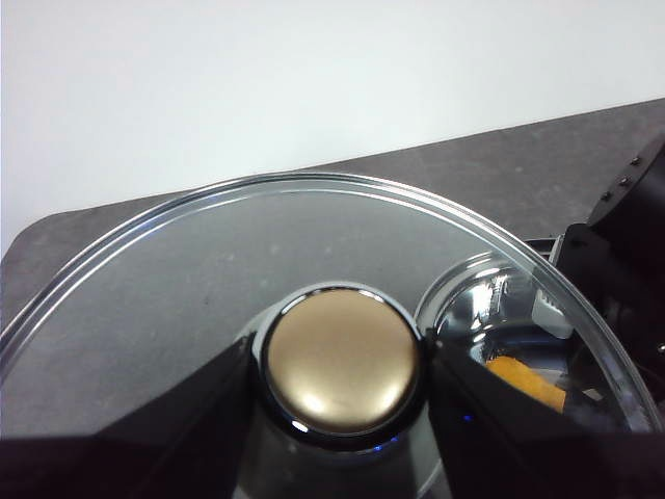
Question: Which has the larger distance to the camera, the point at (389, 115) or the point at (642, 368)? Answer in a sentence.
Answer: The point at (389, 115) is the more distant one.

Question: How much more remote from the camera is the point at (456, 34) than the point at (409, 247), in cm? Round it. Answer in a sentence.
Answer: My estimate is 54 cm.

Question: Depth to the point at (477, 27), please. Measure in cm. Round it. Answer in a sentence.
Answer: The camera is 73 cm from the point at (477, 27).

